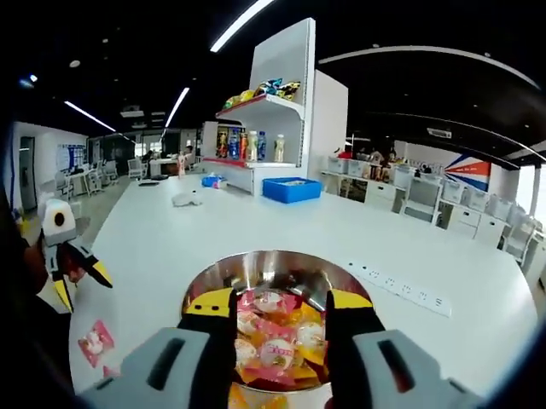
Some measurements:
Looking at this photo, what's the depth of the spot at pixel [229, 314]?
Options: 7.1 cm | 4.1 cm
7.1 cm
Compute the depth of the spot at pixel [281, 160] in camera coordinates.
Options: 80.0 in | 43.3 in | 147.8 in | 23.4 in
43.3 in
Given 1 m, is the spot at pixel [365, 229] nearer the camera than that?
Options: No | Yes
Yes
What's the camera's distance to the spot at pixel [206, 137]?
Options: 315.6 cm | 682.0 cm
682.0 cm
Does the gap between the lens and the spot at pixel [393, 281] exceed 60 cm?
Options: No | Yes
No
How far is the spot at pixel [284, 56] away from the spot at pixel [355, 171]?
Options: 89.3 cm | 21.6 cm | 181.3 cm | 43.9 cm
181.3 cm
